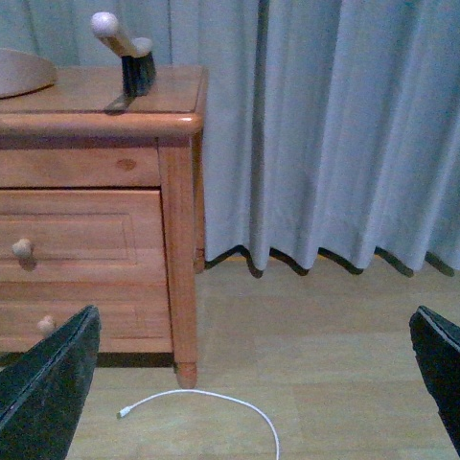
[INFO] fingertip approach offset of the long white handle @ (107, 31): 0.410 meters
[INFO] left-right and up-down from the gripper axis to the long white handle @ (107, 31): Left 0.138 meters / up 0.054 meters
